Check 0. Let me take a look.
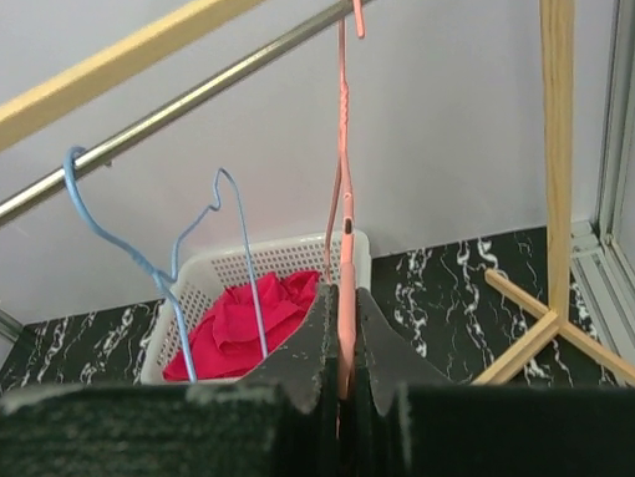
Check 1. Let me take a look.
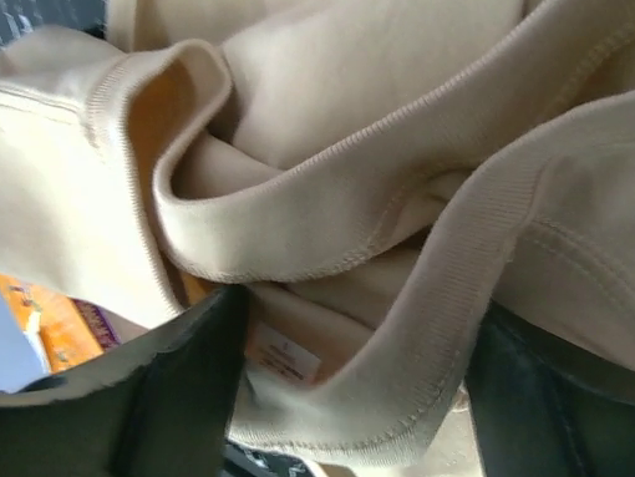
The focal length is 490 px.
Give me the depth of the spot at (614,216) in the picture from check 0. 760 millimetres
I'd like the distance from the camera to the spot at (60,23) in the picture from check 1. 306 millimetres
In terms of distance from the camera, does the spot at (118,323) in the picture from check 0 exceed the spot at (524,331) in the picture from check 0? yes
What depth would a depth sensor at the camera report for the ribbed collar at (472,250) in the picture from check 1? 96 millimetres
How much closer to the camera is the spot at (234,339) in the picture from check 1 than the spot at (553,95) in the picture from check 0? 280 millimetres
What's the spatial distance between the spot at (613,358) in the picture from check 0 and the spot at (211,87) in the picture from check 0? 605 millimetres
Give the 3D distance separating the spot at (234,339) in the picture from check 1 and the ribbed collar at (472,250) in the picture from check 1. 70 millimetres
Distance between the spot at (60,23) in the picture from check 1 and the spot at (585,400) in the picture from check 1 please 347 millimetres
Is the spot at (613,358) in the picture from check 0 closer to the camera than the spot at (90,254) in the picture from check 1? no
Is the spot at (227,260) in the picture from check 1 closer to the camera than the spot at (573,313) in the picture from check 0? yes
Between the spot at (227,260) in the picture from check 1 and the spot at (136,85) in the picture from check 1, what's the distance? 60 millimetres
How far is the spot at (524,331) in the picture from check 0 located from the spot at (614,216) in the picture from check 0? 260 millimetres
